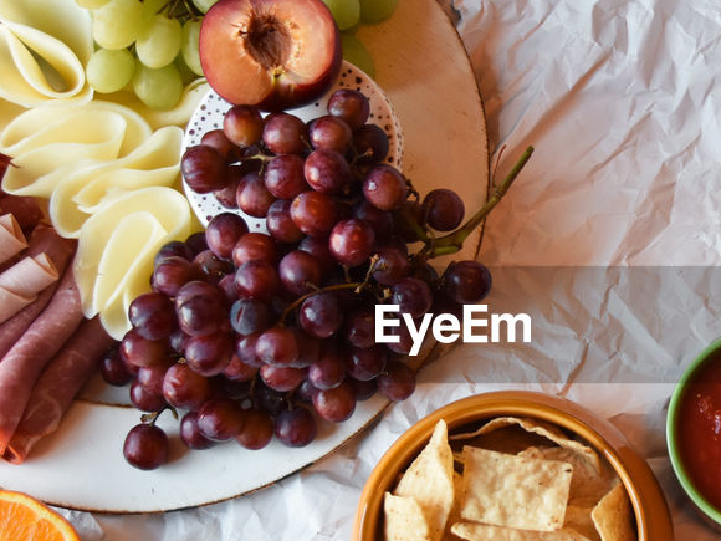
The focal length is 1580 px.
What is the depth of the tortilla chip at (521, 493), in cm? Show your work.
Edges: (461, 482), (568, 500)
True span ≈ 4.0 cm
Span in pixels = √((568 - 461)² + (500 - 482)²) = 109 px
Depth = focal length · true span / span in pixels = 1580 · 4.0 / 109 = 58.0 cm
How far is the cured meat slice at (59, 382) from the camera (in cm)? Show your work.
Edges: (100, 324), (7, 460)
True span ≈ 6.8 cm
Span in pixels = √((100 - 7)² + (460 - 324)²) = 165 px
Depth = focal length · true span / span in pixels = 1580 · 6.8 / 165 = 65.1 cm
